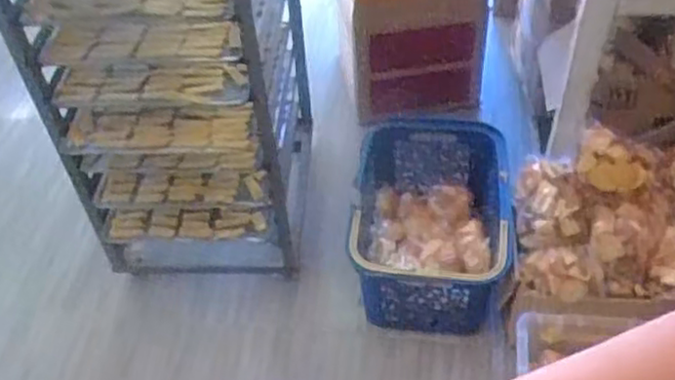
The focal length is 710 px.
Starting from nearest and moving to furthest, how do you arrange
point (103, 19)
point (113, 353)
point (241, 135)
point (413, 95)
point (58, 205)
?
1. point (103, 19)
2. point (241, 135)
3. point (113, 353)
4. point (58, 205)
5. point (413, 95)

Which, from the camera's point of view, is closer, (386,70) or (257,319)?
(257,319)

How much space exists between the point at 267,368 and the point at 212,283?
0.689 ft

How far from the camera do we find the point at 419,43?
171.8 centimetres

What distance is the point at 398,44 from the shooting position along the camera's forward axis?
1704 mm

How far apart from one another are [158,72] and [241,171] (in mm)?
227

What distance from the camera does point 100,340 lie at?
4.587 feet

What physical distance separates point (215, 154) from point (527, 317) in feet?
1.959

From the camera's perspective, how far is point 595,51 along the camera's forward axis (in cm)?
127.6

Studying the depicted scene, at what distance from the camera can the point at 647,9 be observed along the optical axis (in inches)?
45.02

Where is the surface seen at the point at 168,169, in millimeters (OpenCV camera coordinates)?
(-297, -37, 1248)

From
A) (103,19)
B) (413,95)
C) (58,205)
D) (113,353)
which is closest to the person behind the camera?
(103,19)

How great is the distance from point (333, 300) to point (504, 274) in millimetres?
405

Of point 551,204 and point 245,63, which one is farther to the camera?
point 551,204

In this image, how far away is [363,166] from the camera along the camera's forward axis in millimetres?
1545

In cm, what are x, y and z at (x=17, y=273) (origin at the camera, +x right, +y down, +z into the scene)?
(-69.2, 18.0, 153.8)

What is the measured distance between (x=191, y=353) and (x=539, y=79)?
94.7 cm

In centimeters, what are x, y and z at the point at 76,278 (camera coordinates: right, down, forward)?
(-54.0, 18.3, 147.3)

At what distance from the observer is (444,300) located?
50.89 inches

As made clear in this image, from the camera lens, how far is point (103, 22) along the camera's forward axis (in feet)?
3.503

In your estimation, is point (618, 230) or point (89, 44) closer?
point (89, 44)

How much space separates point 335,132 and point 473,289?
2.321 feet

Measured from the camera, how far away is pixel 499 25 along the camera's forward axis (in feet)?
6.770
